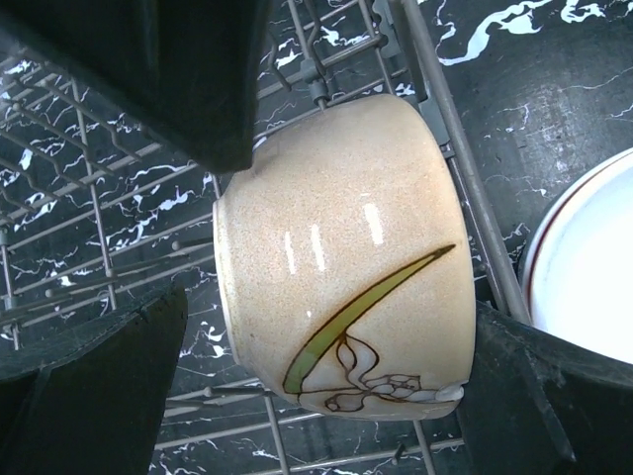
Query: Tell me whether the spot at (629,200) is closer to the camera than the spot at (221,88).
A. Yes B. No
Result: B
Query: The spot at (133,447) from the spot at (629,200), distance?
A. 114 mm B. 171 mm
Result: B
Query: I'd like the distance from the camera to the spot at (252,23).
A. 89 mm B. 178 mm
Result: A
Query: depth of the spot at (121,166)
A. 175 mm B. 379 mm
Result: B
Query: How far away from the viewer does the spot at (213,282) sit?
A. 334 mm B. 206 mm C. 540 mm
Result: A
